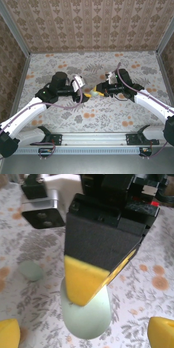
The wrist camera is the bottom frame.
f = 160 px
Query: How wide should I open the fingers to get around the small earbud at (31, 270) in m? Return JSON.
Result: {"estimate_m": 0.044}
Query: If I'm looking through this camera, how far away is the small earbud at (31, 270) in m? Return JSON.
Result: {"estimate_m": 0.419}
